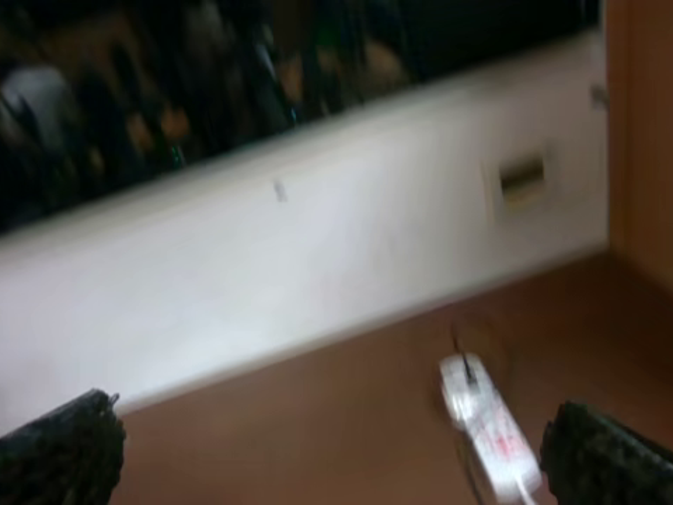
Input: how far away is the spot at pixel (606, 256) from the spot at pixel (417, 188)
Options: 62.1cm | 43.2cm
Output: 43.2cm
Input: The spot at pixel (44, 61) to the spot at pixel (48, 263), how far?
Options: 31.5cm | 22.3cm
Output: 31.5cm
Input: How far from the spot at pixel (244, 306) is the spot at pixel (87, 439)?
Options: 14.6cm | 77.0cm | 25.4cm | 44.3cm
Output: 77.0cm
Input: Depth ordering question: the spot at pixel (87, 439) in front of the spot at pixel (368, 323) relative to the camera?
Options: No | Yes
Output: Yes
Input: Camera-to-spot at pixel (417, 188) range?
Options: 38.8cm | 77.6cm | 19.4cm | 155.5cm
Output: 77.6cm
Input: Depth of the spot at pixel (606, 256) from the viewer?
Options: 89.8cm | 41.1cm | 27.8cm | 60.7cm
Output: 89.8cm
Input: I'd like the distance from the camera to the spot at pixel (48, 263).
Options: 128.3cm | 73.8cm
Output: 73.8cm
